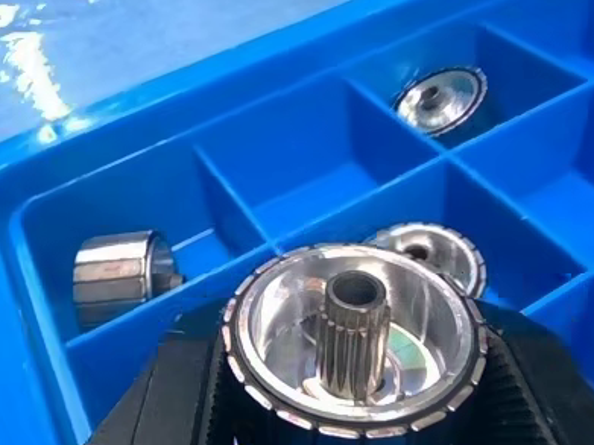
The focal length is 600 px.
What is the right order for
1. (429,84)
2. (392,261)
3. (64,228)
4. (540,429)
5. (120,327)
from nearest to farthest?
(540,429), (392,261), (120,327), (64,228), (429,84)

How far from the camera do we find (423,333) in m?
0.085

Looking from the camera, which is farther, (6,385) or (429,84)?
(429,84)

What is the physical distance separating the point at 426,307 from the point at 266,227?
0.112 meters

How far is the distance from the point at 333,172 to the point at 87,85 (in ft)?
0.462

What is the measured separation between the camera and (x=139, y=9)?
327 mm

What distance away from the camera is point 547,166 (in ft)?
0.623

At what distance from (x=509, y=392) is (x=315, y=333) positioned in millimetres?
26

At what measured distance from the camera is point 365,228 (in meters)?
0.157

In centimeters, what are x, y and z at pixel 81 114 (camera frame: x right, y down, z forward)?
(-5.8, -2.9, 16.0)

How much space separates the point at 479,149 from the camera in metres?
0.169

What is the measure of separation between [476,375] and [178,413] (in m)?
0.038

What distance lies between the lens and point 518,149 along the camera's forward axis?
0.178 meters

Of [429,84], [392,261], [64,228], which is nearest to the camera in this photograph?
[392,261]

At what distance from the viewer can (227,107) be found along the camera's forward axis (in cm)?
17.2

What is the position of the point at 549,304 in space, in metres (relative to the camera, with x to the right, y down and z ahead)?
(0.055, 0.018, 0.132)

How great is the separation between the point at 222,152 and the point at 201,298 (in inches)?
2.20

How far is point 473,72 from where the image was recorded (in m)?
0.196

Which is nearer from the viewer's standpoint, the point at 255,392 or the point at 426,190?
the point at 255,392

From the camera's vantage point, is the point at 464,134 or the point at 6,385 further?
the point at 464,134

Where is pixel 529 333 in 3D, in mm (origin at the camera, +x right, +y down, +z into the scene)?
(31, 15, 81)

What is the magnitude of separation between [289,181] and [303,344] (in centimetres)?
11.6

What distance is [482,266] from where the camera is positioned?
148mm
